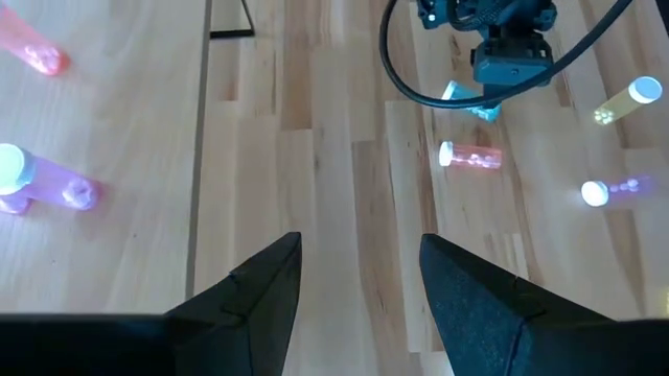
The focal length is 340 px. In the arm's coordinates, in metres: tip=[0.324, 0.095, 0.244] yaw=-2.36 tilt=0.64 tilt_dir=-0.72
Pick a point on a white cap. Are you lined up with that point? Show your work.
White cap: pixel (17, 160)
Spot straight below the gripper: (360, 280)
Gap right in the picture ≈ -0.182 m
Gap up in the picture ≈ 0.054 m
Picture right, in the arm's axes = (cos(yaw), sin(yaw)) = (cos(-2.36), sin(-2.36)) = (-0.710, -0.704)
Picture up, in the arm's axes = (-sin(yaw), cos(yaw)) = (0.704, -0.710)
Move = gap right × picture right + gap up × picture up = -0.182 × (-0.710, -0.704) + 0.054 × (0.704, -0.710) = (0.167, 0.090) m
Target = tip + move = (0.324, 0.095) + (0.167, 0.090) = (0.491, 0.185) m
Length of the move = √(0.167² + 0.090²) = 0.190 m
Lined up (within 0.02 m)? 0.190 ≥ 0.02, so no
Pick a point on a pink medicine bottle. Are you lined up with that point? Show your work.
Pink medicine bottle: pixel (31, 47)
Spot straight below the gripper: (360, 280)
Gap right in the picture ≈ -0.233 m
Gap up in the picture ≈ 0.155 m
Picture right, in the arm's axes = (cos(yaw), sin(yaw)) = (cos(-2.36), sin(-2.36)) = (-0.710, -0.704)
Picture up, in the arm's axes = (-sin(yaw), cos(yaw)) = (0.704, -0.710)
Move = gap right × picture right + gap up × picture up = -0.233 × (-0.710, -0.704) + 0.155 × (0.704, -0.710) = (0.275, 0.054) m
Target = tip + move = (0.324, 0.095) + (0.275, 0.054) = (0.599, 0.149) m
Length of the move = √(0.275² + 0.054²) = 0.280 m
Lined up (within 0.02 m)? 0.280 ≥ 0.02, so no
